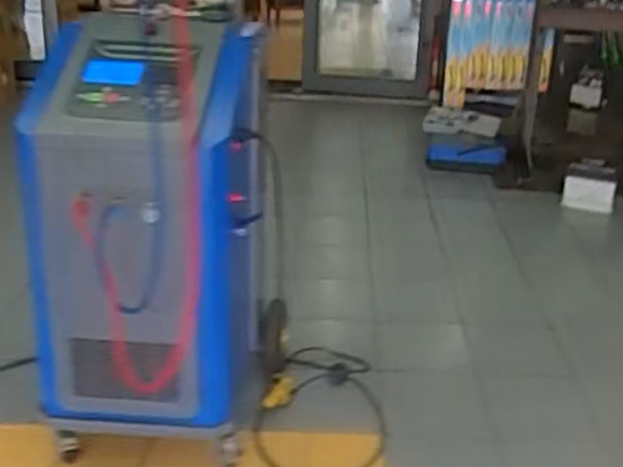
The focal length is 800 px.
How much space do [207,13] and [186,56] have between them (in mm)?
154

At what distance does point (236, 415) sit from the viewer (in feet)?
6.567

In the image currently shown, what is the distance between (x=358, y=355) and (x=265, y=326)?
32.0cm

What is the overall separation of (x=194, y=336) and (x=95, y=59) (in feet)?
2.018

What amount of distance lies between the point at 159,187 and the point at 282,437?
0.748 meters

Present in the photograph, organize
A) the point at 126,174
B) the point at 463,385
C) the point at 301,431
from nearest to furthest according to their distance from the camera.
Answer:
the point at 126,174
the point at 301,431
the point at 463,385

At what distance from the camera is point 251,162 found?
5.685 ft

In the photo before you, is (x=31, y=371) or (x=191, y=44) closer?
(x=191, y=44)

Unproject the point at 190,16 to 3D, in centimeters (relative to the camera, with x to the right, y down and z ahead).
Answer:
(-27.0, -48.3, 177.1)

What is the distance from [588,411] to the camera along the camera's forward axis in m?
2.170

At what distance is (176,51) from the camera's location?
1703mm

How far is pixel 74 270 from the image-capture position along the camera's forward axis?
1677mm

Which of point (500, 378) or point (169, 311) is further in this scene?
point (500, 378)

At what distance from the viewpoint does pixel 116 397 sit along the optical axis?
72.50 inches

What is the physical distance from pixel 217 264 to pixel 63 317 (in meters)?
0.343

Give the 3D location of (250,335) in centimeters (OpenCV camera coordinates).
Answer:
(-15.3, 25.5, 204.3)

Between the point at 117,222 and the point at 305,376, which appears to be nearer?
the point at 117,222

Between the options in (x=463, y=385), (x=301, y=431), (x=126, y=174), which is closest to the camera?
(x=126, y=174)

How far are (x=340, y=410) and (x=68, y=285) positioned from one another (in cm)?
80.8

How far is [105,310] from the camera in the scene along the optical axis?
66.94 inches

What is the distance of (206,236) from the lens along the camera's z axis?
1.745m

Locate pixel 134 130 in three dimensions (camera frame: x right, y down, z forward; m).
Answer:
(-0.349, -0.204, 1.591)

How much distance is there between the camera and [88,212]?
164.2 cm
